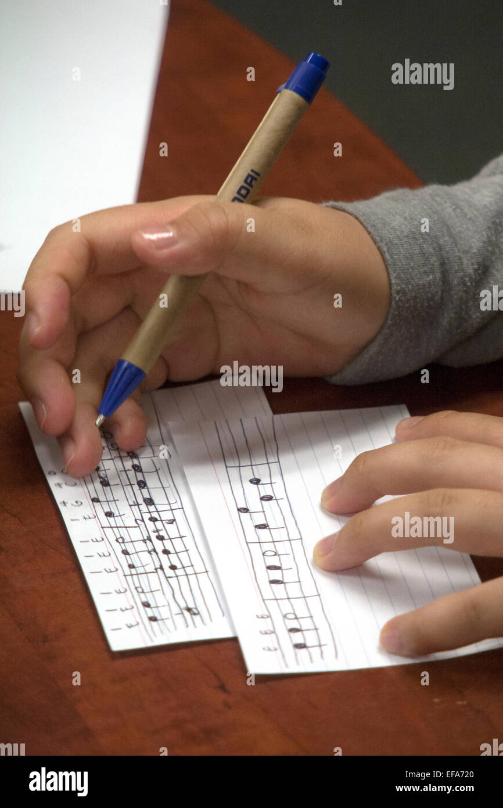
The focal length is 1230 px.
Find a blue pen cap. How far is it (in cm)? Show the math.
Location: (308, 77)
Edges: (294, 92), (324, 58)
Size in pixels = √((324 - 294)² + (92 - 58)²) = 45 px
Physical size ≈ 1.5 cm
Depth = focal length × physical size / size in pixels = 1230 × 1.5 / 45 = 41.0 cm
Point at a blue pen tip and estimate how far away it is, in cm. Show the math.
Location: (119, 387)
Edges: (96, 425), (134, 364)
Size in pixels = √((134 - 96)² + (425 - 364)²) = 72 px
Physical size ≈ 2.3 cm
Depth = focal length × physical size / size in pixels = 1230 × 2.3 / 72 = 39.3 cm
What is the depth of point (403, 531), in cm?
36.8
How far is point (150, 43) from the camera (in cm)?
58.5
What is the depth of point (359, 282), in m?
0.43
